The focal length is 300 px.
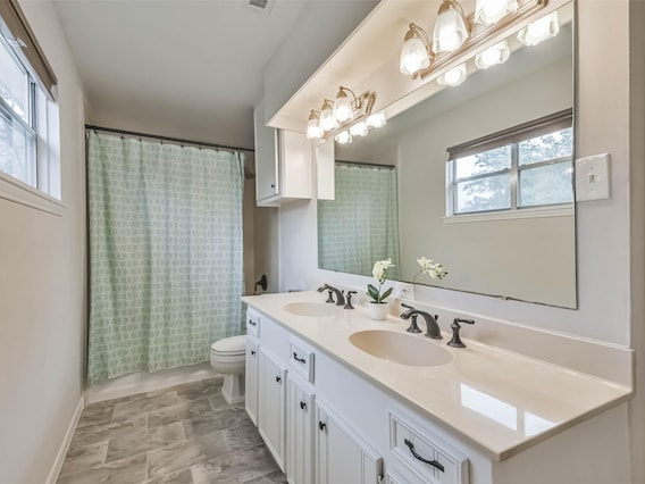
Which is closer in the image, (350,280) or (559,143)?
(559,143)

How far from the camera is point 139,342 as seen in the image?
2497mm

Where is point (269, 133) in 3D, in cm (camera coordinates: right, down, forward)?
(-42, -87, 238)

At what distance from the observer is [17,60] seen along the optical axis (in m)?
1.33

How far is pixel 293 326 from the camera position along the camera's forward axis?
4.47 feet

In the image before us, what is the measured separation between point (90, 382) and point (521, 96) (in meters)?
3.24

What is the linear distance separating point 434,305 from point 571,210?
605 millimetres

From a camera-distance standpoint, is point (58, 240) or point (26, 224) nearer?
point (26, 224)

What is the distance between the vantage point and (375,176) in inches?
71.2

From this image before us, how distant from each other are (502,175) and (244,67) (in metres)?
1.92

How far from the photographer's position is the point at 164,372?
8.59 ft

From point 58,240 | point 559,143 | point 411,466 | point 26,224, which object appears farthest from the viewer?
point 58,240

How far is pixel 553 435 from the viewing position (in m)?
0.63

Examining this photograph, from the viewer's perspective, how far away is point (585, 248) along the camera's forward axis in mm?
875

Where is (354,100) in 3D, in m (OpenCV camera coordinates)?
(0.19, -0.84, 1.78)

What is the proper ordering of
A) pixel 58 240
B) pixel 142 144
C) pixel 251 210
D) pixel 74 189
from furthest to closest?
1. pixel 251 210
2. pixel 142 144
3. pixel 74 189
4. pixel 58 240

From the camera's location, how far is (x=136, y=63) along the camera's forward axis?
209 centimetres

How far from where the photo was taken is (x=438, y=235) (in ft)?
4.62

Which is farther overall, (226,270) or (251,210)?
(251,210)

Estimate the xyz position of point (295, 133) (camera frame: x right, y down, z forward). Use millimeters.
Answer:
(-202, -817, 2239)

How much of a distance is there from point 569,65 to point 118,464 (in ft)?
8.99

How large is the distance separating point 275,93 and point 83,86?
1.61 meters

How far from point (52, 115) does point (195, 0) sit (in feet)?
3.31
